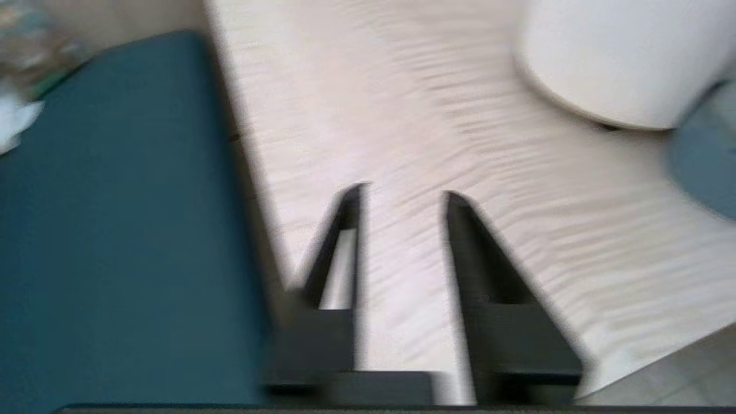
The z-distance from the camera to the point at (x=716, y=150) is 27 centimeters.
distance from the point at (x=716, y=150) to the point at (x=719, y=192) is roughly 3 centimeters
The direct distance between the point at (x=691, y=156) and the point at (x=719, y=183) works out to 3 centimeters.
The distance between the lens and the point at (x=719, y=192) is 28 centimeters.
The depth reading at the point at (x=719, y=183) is 28 centimeters.
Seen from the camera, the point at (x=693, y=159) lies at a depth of 29 centimeters.
